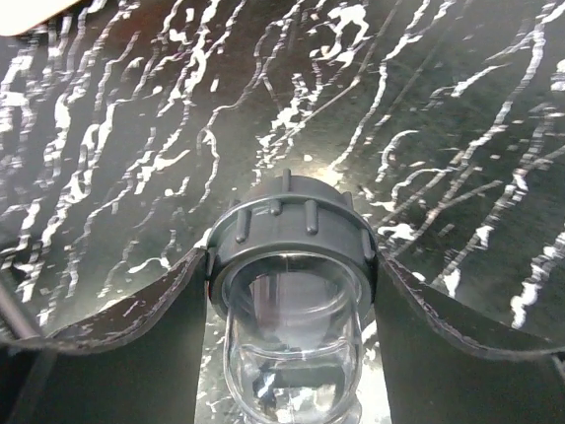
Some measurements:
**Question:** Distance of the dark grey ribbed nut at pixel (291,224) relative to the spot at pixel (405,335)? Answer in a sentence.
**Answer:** Between the spot at pixel (405,335) and the dark grey ribbed nut at pixel (291,224), the distance is 5.1 cm.

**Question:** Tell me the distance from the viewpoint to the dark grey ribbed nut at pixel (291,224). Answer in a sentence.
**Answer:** The distance from the camera to the dark grey ribbed nut at pixel (291,224) comes out to 12.6 cm.

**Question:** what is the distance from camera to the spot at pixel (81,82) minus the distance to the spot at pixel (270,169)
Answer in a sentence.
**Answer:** The depth of the spot at pixel (81,82) exceeds that of the spot at pixel (270,169) by 9.1 cm.

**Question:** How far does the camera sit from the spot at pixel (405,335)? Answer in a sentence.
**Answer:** The estimated depth of the spot at pixel (405,335) from the camera is 8.9 cm.

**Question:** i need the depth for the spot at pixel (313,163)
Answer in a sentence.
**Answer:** The distance between the lens and the spot at pixel (313,163) is 26.9 cm.

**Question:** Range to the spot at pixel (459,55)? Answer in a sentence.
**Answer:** The distance between the lens and the spot at pixel (459,55) is 22.9 cm.

